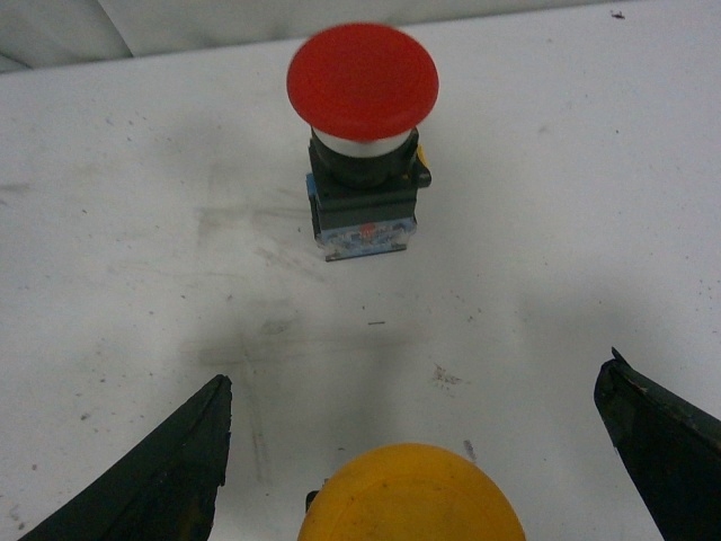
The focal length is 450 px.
[INFO] distance the red-capped button located at [363, 79] to the point at [28, 455]: 154 millimeters
[INFO] the point at [523, 143] → the yellow button located at [411, 498] length: 169 millimeters
[INFO] measured depth of the yellow button located at [411, 498]: 72 millimeters
[INFO] the red-capped button located at [363, 79] range from camera: 111 millimeters
